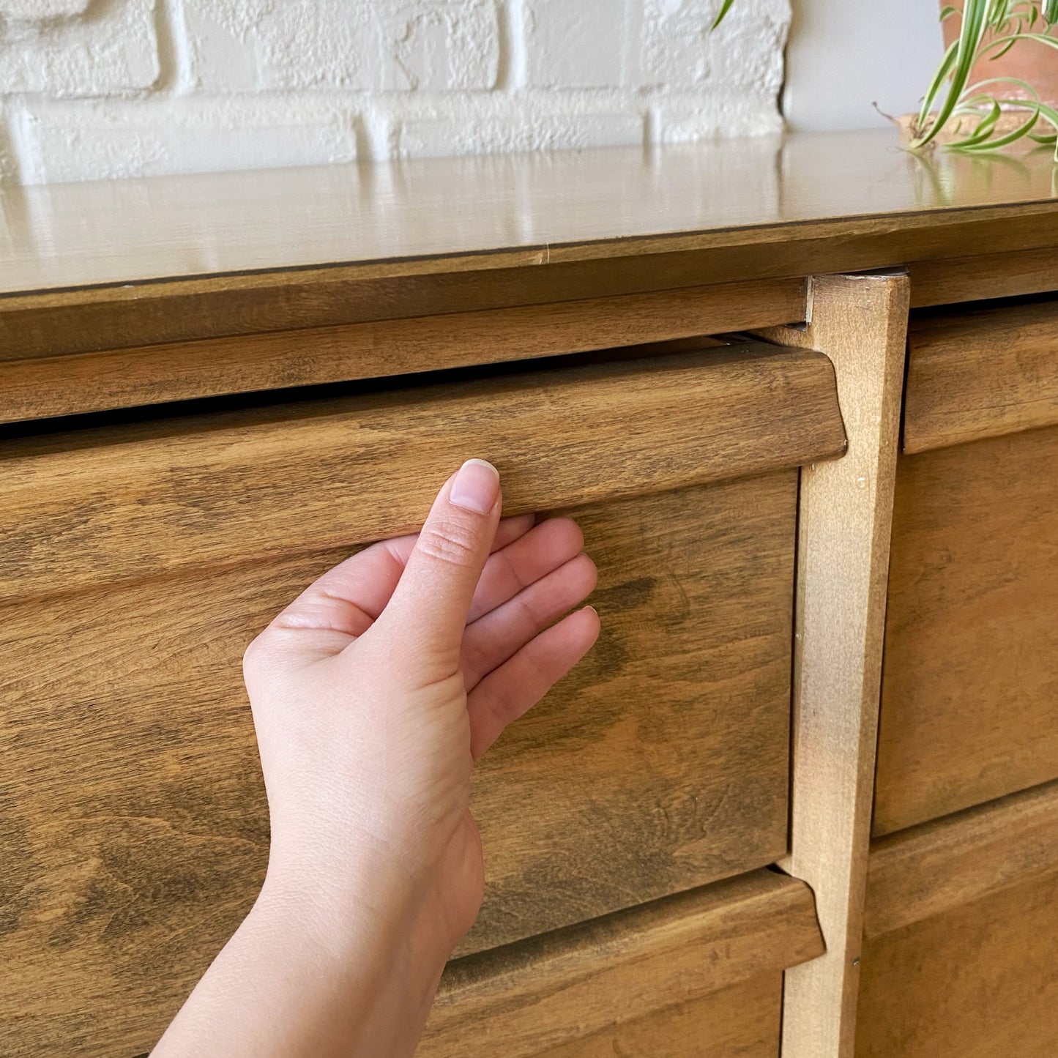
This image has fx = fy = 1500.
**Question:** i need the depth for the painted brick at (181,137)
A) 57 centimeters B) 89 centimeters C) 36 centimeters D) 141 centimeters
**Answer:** B)

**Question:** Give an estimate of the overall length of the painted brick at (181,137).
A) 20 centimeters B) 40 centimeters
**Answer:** A)

